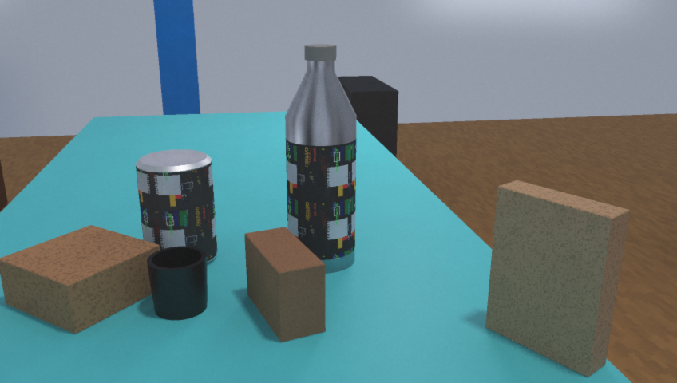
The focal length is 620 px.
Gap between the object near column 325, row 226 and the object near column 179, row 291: 101 millimetres
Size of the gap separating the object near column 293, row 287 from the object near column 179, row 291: 35 millimetres
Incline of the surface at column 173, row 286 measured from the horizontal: 88 deg
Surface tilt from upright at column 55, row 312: 0 deg
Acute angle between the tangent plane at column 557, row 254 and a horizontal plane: 90 deg
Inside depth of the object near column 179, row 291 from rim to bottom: 44 millimetres
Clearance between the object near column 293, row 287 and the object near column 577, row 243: 135 millimetres
